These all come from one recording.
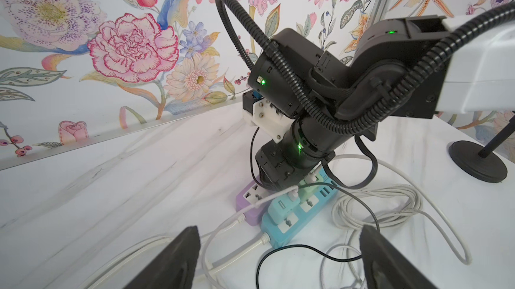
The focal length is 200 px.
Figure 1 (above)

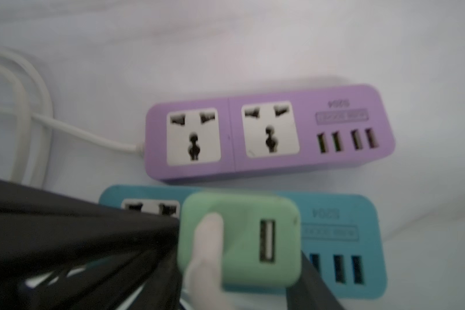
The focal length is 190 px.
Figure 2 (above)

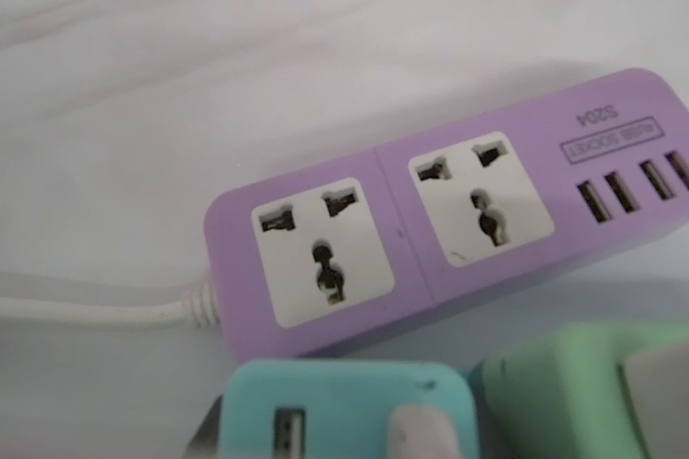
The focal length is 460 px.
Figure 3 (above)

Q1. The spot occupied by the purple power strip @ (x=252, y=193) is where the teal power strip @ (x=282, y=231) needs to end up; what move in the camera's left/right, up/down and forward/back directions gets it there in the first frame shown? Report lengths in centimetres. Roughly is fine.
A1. Left by 5 centimetres, up by 4 centimetres, forward by 4 centimetres

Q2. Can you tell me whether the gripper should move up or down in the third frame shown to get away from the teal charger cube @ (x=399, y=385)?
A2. Down

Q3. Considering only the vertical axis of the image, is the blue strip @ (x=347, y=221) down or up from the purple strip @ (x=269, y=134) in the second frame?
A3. Down

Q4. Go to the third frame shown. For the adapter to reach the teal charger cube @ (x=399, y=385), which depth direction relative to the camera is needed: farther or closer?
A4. Closer

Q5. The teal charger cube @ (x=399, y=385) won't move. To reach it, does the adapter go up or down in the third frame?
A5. Down

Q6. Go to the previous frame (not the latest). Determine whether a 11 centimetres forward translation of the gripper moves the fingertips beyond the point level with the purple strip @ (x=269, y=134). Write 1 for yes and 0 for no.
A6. 1

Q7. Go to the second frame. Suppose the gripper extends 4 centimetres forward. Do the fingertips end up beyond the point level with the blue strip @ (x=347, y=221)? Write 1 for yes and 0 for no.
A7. 1

